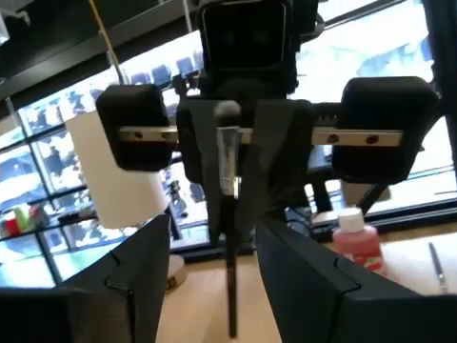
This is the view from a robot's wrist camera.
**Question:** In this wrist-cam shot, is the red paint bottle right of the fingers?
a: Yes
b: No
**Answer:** a

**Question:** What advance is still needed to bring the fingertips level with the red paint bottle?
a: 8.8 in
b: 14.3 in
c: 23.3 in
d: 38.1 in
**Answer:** a

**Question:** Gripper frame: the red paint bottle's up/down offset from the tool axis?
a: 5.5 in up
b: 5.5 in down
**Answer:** b

